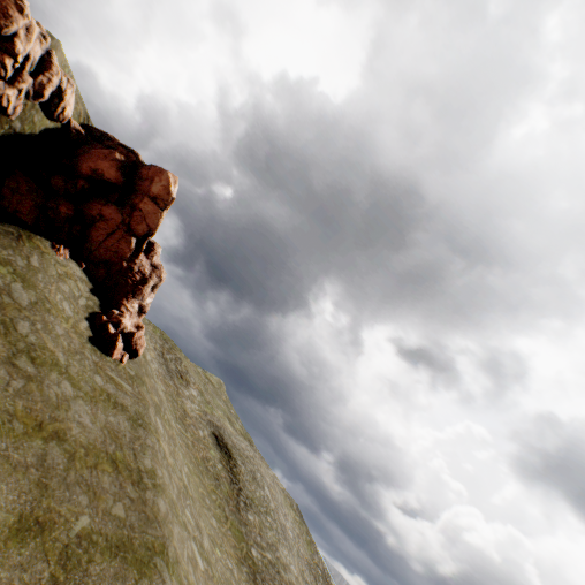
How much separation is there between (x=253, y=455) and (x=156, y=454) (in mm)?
30443

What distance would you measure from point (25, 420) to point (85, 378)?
417 centimetres

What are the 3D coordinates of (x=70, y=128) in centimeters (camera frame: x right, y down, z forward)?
(-1388, -1022, 2235)

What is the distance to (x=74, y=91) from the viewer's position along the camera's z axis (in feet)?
69.7

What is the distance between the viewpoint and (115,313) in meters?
20.9

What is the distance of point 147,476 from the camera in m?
15.6

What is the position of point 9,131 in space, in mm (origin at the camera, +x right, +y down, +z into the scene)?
(-14324, -8110, 18017)

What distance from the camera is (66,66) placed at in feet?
73.9

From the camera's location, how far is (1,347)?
12.7 metres

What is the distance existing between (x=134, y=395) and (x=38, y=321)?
240 inches

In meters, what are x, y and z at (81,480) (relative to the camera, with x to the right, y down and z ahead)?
(-7.27, 6.43, 12.45)

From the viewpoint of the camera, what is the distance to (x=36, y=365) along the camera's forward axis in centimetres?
1362

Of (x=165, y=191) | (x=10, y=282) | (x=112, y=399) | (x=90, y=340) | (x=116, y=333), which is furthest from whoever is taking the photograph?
(x=165, y=191)

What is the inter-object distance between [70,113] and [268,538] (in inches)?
1433

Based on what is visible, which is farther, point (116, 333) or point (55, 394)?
point (116, 333)

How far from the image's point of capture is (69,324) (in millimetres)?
17246

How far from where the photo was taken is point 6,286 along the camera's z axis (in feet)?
47.4

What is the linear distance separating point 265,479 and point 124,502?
104 feet

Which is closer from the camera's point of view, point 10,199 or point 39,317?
point 39,317

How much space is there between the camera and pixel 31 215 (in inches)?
717

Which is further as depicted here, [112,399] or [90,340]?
[90,340]

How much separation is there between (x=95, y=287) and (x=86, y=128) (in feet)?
36.4

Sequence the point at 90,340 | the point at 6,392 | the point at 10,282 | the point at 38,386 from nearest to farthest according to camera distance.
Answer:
the point at 6,392
the point at 38,386
the point at 10,282
the point at 90,340
